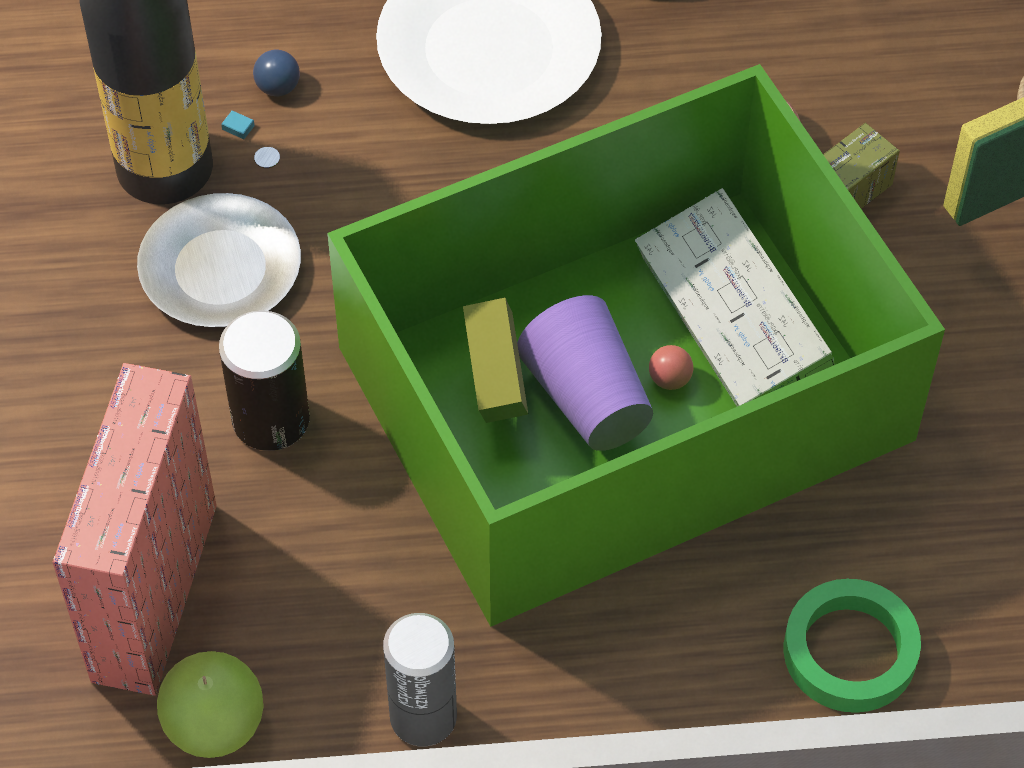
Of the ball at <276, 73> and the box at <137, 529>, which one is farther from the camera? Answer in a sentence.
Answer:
That's the ball.
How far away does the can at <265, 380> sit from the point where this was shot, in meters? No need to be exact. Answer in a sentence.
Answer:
The can at <265, 380> sits about 2.0 meters away.
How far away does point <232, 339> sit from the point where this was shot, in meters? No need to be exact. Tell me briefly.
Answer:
About 2.1 meters.
